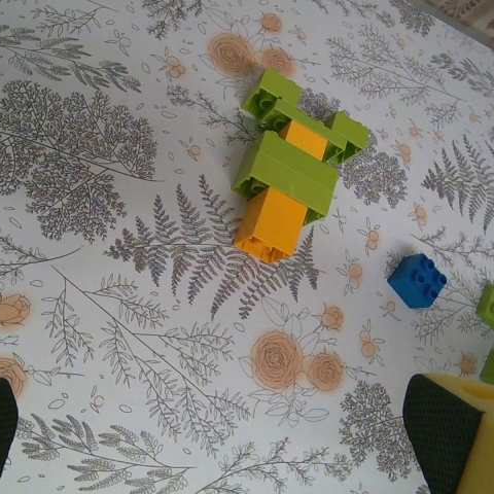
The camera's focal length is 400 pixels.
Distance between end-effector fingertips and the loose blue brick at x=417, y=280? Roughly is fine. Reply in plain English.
From the end effector fingertips to the loose blue brick at x=417, y=280 it is 273 mm.
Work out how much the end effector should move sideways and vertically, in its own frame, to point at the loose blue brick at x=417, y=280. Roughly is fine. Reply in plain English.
To center the loose blue brick at x=417, y=280 on the tool axis, the gripper moves 166 mm right and 86 mm down.
